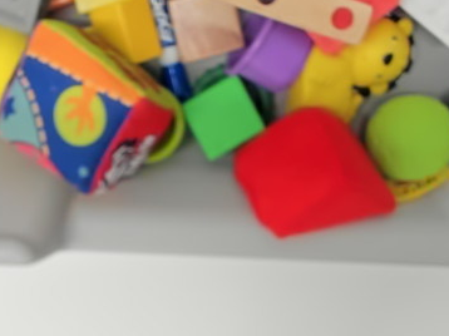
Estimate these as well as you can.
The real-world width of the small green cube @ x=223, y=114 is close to 0.05 metres.
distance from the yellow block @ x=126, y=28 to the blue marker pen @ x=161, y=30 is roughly 0.03 metres
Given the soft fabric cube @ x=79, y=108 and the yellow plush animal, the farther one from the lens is the yellow plush animal.
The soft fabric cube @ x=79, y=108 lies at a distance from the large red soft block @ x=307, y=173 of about 0.16 metres.
